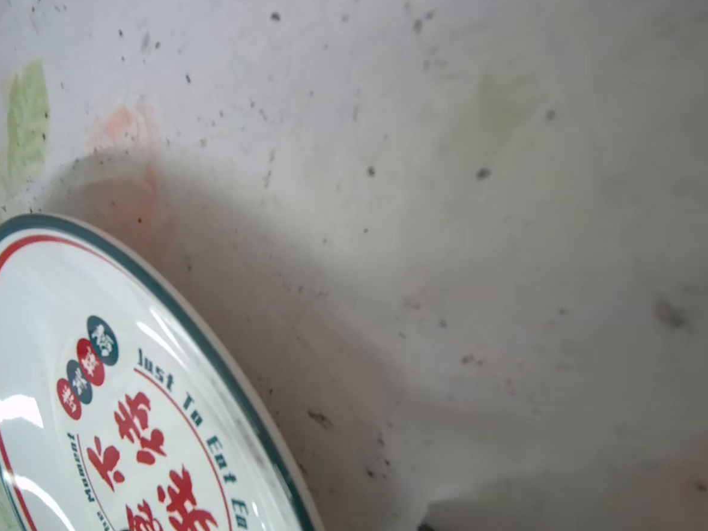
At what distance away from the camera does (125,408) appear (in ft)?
0.41

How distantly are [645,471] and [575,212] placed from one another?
0.04 m

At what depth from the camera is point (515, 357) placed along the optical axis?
0.263ft

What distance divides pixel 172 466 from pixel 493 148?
12.2cm

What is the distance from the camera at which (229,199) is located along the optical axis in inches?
4.04

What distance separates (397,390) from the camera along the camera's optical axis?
0.300ft

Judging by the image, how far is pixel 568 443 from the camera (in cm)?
7.9

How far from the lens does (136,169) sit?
116 millimetres

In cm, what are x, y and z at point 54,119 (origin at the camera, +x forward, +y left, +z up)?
(13.1, 10.5, 4.8)

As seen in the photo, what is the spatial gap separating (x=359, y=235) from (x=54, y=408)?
149mm

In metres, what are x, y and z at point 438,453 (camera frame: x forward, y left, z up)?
(0.090, -0.018, -0.039)

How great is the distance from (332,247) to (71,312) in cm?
9.6

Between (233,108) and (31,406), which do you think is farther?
(31,406)

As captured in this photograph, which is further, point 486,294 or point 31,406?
point 31,406

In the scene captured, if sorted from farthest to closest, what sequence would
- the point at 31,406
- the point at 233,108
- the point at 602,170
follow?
the point at 31,406 → the point at 233,108 → the point at 602,170

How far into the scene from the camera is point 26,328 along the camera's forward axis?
0.13 m

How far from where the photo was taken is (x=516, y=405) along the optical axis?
8.1 cm

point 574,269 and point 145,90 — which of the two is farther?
point 145,90

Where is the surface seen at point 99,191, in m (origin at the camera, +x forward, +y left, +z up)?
(0.127, 0.086, 0.024)

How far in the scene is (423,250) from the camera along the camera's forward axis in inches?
3.31

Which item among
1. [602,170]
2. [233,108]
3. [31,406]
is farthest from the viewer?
[31,406]
